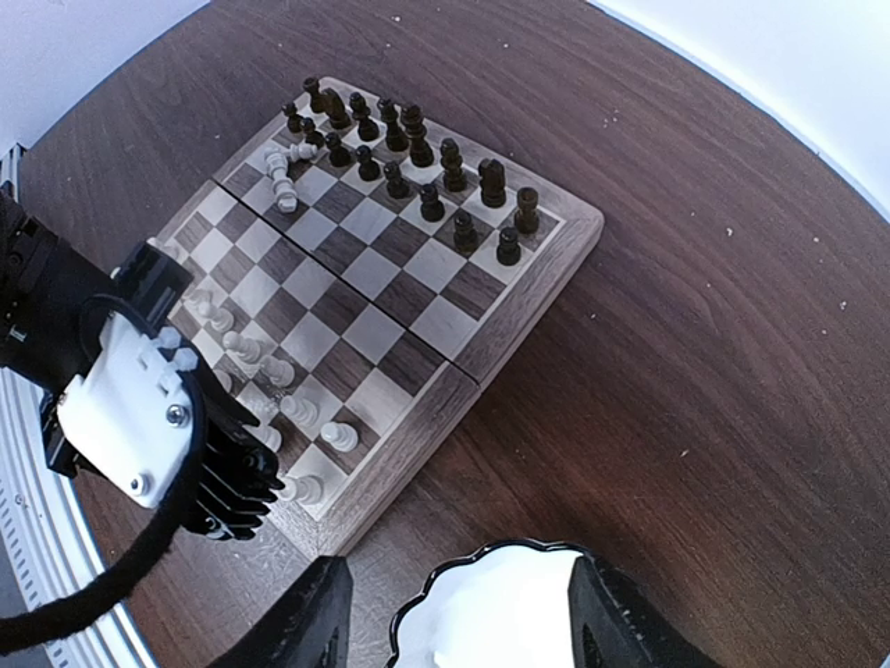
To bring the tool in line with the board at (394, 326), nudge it left.
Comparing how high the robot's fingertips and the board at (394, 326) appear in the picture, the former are lower.
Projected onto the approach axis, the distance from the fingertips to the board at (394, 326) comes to 0.20 m.
